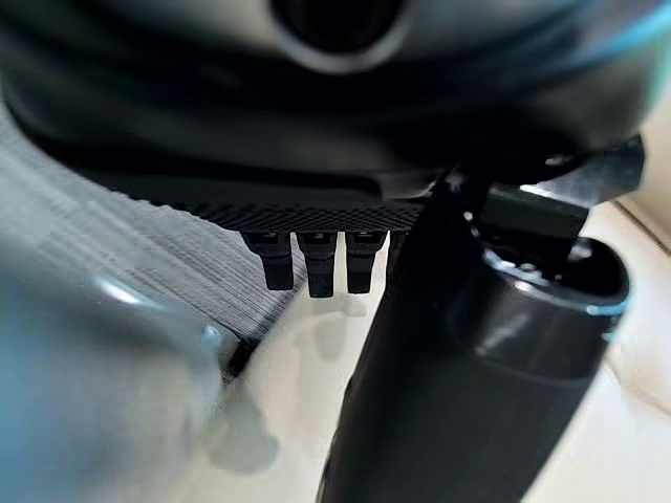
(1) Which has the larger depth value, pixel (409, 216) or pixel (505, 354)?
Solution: Pixel (409, 216)
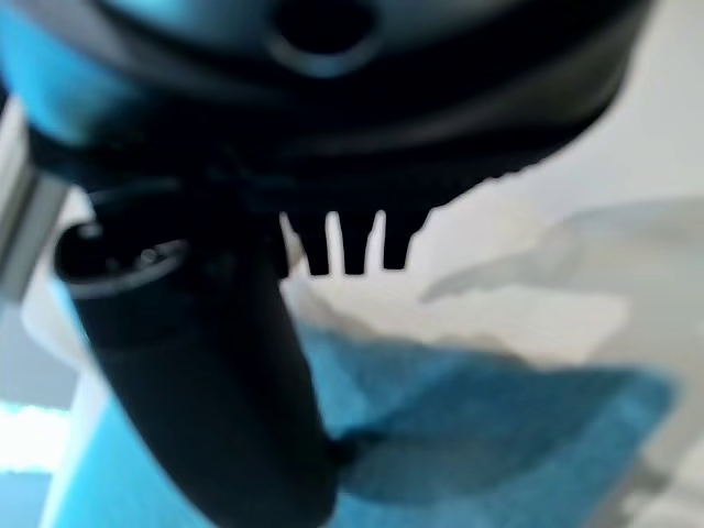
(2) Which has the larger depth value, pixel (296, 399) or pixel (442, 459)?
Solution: Pixel (442, 459)
